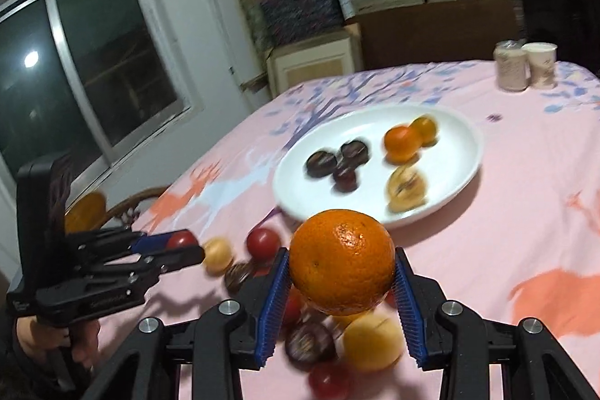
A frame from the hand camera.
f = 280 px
If the large orange at x=341, y=252 and the shiny red cherry tomato at x=329, y=380 swapped places, would the large orange at x=341, y=252 look smaller to the camera afterward?
yes

If the camera were focused on the dark brown fruit at x=321, y=164, would switching to the large orange at x=341, y=252 mean focusing nearer?
yes

